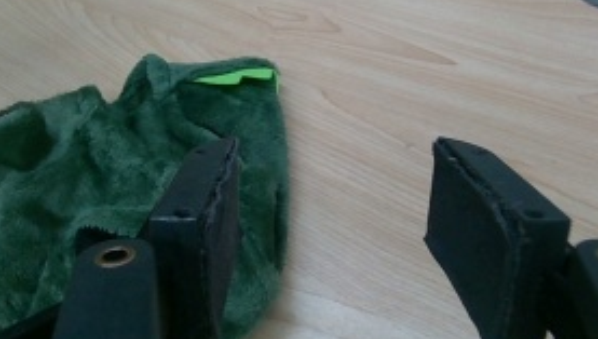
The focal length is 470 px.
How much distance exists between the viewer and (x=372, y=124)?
0.236m

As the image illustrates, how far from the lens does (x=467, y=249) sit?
3.48 inches

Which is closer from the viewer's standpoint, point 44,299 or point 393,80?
point 44,299

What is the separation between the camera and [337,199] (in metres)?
0.214

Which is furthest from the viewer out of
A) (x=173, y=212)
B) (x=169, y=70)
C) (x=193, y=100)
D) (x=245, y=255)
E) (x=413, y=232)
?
(x=169, y=70)

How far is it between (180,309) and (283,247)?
0.127m

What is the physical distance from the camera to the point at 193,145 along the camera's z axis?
0.215 m

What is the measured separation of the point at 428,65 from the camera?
254 mm

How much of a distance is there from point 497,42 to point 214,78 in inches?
6.19

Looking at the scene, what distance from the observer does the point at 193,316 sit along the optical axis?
7.4 centimetres

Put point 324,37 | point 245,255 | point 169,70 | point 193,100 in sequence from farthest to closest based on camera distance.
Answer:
point 324,37
point 169,70
point 193,100
point 245,255

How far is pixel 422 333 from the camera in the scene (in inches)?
6.98

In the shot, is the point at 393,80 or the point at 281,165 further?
the point at 393,80

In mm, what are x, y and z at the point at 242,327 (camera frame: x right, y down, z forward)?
(-20, 55, 167)

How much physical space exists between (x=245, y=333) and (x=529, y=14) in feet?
0.772

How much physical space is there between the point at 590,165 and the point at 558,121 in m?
0.026

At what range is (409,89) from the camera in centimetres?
24.6

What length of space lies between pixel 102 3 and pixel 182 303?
1.037ft

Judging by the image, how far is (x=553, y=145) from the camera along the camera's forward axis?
8.52 inches

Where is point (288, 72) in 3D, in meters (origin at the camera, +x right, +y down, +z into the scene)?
(-0.006, -0.055, 0.265)

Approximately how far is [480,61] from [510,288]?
203mm

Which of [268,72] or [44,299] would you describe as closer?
[44,299]

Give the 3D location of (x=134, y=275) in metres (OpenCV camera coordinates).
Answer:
(-0.022, 0.014, 0.064)
